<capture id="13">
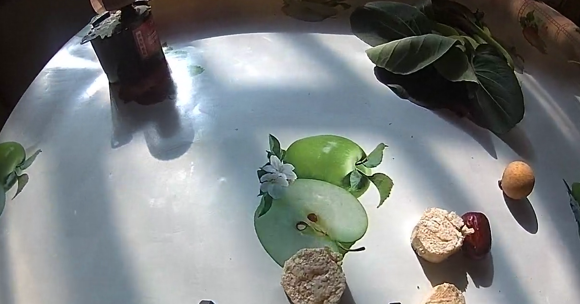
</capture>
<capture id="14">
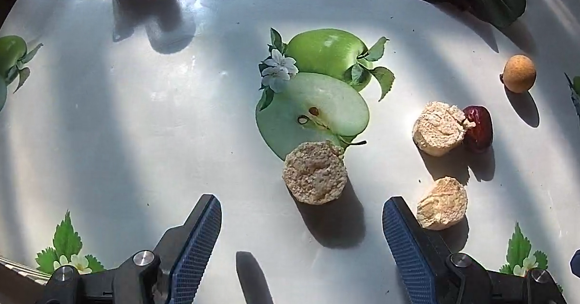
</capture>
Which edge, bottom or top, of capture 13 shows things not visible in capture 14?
Top

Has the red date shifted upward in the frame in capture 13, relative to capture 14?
No

